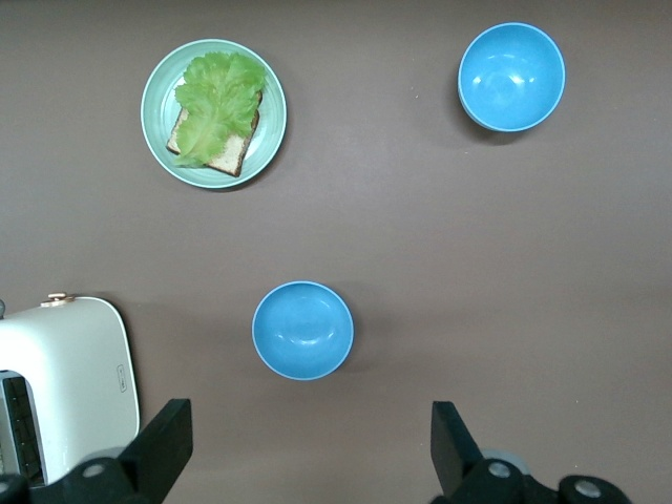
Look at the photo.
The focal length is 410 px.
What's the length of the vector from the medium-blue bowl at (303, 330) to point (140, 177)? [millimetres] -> 321 millimetres
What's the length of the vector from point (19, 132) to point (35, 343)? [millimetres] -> 334 millimetres
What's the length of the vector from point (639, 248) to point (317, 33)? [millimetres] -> 544 millimetres
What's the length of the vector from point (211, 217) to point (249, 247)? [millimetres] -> 68 millimetres
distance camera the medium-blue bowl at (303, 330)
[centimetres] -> 57.9 centimetres
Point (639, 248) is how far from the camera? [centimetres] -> 57.1 centimetres
